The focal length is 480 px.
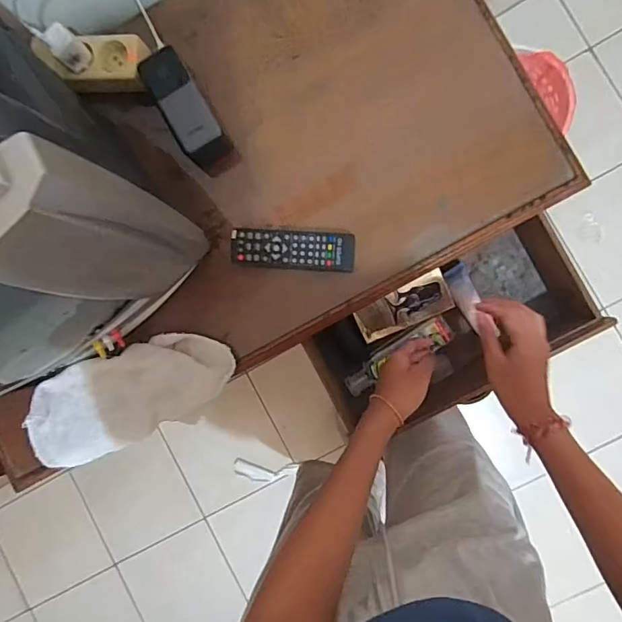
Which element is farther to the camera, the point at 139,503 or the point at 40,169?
the point at 139,503

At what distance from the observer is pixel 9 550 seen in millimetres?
1493

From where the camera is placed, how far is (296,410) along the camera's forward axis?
133.4 cm

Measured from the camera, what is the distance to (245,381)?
1324 millimetres

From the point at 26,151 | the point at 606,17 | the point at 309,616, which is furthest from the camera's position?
the point at 606,17

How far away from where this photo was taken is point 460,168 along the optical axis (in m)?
0.630

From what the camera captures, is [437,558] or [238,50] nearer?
[437,558]

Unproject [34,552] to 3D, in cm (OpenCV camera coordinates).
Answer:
(-89.2, 77.9, 154.0)

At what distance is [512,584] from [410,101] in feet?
1.849

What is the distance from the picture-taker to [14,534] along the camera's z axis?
59.02 inches

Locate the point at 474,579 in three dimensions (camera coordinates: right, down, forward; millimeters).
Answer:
(151, 248, 440)

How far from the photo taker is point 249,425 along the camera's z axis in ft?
4.351

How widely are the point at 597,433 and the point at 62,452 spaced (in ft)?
4.095

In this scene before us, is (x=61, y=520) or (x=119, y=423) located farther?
(x=61, y=520)

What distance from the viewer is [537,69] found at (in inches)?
41.49

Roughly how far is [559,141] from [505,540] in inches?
17.71

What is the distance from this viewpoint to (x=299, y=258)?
1.883 ft

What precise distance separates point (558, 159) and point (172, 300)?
0.496 meters

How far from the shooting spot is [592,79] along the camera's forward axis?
127.3 cm

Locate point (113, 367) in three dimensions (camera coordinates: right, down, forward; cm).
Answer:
(-24.4, 6.9, 59.0)

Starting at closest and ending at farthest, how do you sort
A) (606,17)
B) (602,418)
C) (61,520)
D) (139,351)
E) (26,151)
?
(26,151), (139,351), (602,418), (606,17), (61,520)

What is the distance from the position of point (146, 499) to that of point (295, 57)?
4.689 feet
